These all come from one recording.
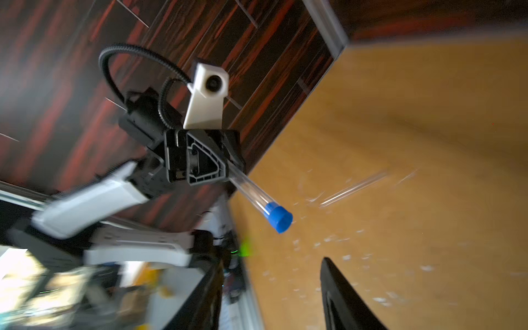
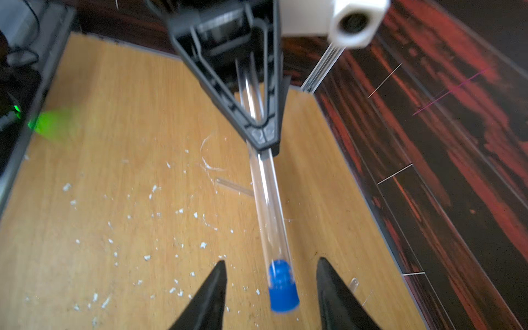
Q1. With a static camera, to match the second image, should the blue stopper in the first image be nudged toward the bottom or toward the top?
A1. toward the bottom

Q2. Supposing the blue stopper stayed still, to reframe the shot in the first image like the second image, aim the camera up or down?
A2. up

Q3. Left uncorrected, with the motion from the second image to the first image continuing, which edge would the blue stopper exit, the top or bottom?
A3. top

